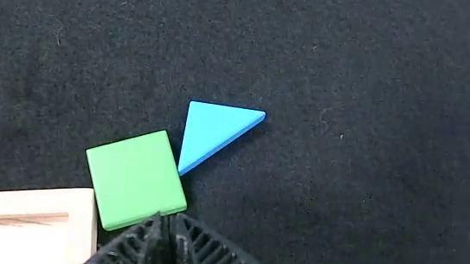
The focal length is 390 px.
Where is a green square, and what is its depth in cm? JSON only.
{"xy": [136, 179], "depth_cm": 16.5}
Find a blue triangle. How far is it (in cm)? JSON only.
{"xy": [215, 132], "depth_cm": 17.3}
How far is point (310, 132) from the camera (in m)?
0.18
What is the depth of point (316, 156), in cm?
17.9
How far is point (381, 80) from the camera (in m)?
0.19
